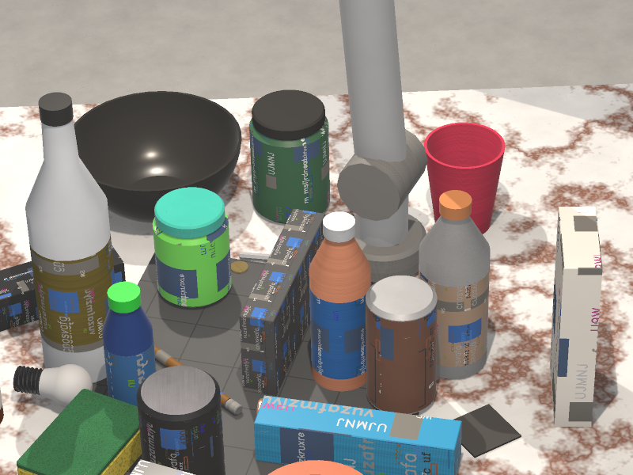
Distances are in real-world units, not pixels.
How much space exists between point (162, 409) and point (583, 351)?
0.389 meters

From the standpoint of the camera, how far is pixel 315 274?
2068mm

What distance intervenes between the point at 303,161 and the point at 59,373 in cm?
36.4

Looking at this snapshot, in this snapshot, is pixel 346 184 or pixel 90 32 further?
pixel 90 32

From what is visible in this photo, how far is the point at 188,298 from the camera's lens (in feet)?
7.304

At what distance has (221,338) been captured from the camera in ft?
7.223

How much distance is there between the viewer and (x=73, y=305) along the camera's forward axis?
6.862 ft

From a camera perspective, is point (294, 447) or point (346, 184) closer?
point (294, 447)

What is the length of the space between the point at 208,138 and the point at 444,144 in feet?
0.870

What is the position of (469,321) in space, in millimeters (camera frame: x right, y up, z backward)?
(144, -79, -2106)

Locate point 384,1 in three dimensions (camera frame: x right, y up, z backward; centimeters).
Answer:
(6.4, 22.1, -209.8)

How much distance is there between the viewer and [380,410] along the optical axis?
2105mm

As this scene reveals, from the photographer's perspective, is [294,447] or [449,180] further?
[449,180]

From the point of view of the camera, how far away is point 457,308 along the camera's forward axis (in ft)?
6.867

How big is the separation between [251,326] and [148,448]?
172 millimetres

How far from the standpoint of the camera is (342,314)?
2078 mm

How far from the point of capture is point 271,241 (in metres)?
2.330
